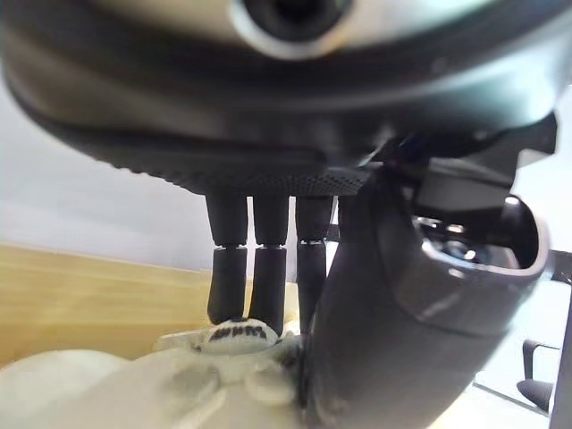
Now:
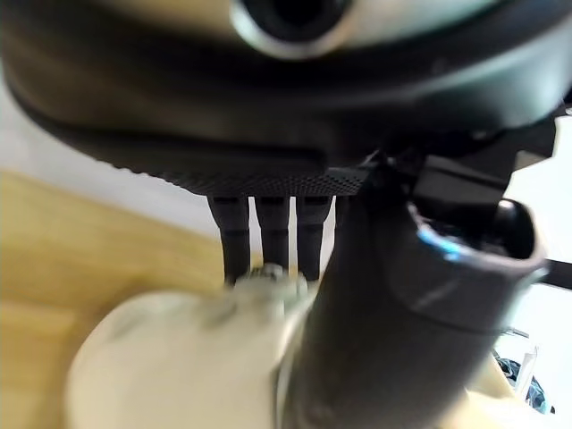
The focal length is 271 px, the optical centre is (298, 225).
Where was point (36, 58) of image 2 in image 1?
on the gripper
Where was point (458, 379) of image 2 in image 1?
on the gripper
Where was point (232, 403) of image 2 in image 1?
out of view
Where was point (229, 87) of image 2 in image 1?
on the gripper
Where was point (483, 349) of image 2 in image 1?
on the gripper
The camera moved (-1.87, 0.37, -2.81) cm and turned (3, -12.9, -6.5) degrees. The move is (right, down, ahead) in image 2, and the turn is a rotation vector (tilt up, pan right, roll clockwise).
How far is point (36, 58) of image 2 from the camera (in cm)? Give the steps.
In image 1: it moves with the camera, so can't triangulate
Estimated depth: about 4.5 cm
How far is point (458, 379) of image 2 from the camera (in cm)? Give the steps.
In image 1: it moves with the camera, so can't triangulate
Estimated depth: about 6.0 cm
